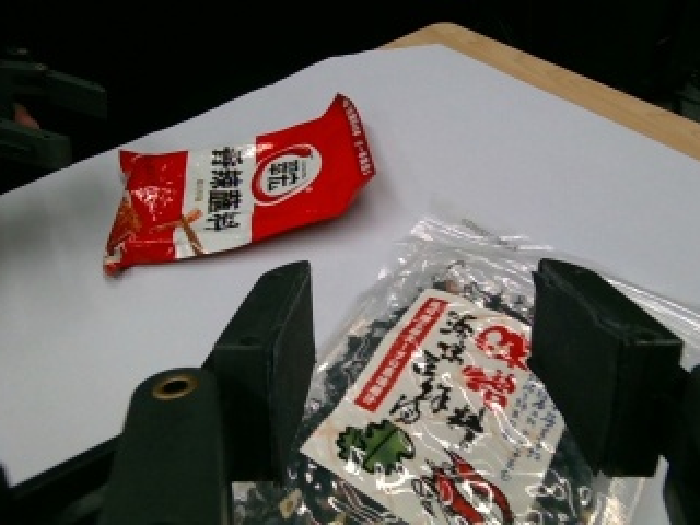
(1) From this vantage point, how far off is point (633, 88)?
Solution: 145.3 centimeters
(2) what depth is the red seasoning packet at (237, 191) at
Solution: 40.3 centimeters
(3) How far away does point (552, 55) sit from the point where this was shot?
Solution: 153.6 centimeters
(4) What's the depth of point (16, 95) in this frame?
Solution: 36.2 centimeters
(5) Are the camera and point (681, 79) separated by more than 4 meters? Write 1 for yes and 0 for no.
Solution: 0
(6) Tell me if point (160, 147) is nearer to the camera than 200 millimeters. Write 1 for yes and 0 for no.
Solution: 0
